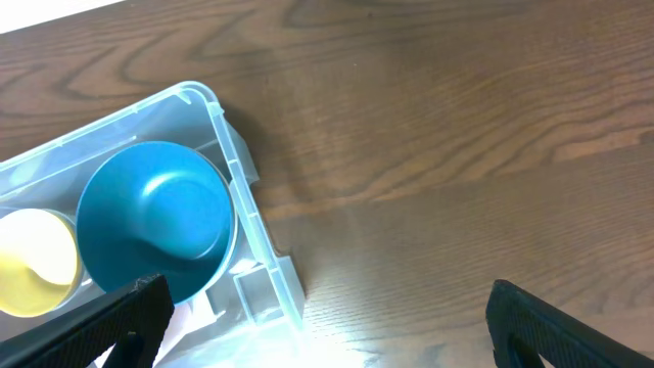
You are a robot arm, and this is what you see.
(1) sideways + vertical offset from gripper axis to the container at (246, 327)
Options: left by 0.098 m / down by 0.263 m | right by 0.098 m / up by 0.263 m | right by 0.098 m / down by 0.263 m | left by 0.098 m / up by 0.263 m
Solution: left by 0.098 m / down by 0.263 m
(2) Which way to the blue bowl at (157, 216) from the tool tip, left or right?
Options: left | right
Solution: left
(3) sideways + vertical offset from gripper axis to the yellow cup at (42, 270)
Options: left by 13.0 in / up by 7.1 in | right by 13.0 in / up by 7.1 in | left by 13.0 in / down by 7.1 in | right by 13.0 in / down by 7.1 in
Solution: left by 13.0 in / down by 7.1 in
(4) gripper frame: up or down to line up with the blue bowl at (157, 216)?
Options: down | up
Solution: down
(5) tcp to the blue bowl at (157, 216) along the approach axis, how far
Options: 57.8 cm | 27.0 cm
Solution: 27.0 cm
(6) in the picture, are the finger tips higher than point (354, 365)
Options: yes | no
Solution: yes
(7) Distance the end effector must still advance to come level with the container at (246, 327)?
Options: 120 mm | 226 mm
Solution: 226 mm
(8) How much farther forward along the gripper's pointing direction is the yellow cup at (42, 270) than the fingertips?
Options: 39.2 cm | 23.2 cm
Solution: 23.2 cm
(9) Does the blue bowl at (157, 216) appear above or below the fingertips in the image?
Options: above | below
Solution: above
